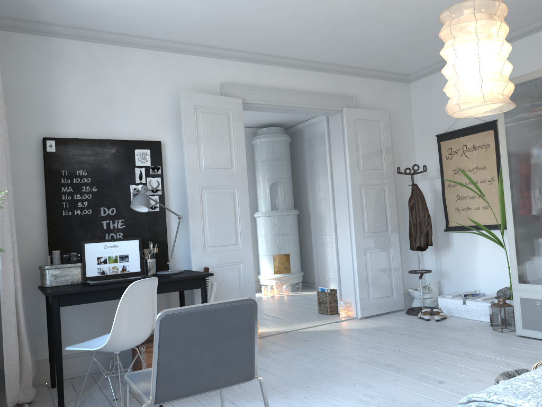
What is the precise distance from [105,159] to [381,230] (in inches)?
122

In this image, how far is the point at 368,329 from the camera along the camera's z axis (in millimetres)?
4639

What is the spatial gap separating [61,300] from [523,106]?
21.5 ft

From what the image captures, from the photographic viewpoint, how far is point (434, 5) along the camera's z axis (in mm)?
3908

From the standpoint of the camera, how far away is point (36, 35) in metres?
3.77

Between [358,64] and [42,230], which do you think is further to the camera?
[358,64]

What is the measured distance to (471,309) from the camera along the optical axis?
15.6ft

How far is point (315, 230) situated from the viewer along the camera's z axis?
7.82 m

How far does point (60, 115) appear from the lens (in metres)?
3.83

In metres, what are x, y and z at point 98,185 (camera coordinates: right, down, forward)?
(-1.43, -0.22, 3.88)

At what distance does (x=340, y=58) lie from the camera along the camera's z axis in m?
5.01

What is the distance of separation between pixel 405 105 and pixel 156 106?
10.3 ft

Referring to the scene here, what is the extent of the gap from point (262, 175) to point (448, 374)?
16.7 feet

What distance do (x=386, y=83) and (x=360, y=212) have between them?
1662 mm

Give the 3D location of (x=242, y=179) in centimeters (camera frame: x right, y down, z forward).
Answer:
(-28, -31, 452)

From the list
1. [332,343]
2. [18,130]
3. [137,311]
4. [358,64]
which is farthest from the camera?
[358,64]

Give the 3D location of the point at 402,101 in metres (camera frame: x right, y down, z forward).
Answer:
(1.62, -1.36, 5.79)

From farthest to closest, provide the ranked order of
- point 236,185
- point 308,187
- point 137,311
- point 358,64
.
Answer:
point 308,187
point 358,64
point 236,185
point 137,311

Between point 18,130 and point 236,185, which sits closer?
point 18,130

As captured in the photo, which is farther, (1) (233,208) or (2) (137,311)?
(1) (233,208)

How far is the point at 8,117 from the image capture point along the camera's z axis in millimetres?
3640

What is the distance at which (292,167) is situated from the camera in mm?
8444

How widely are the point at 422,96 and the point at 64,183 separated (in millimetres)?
4172
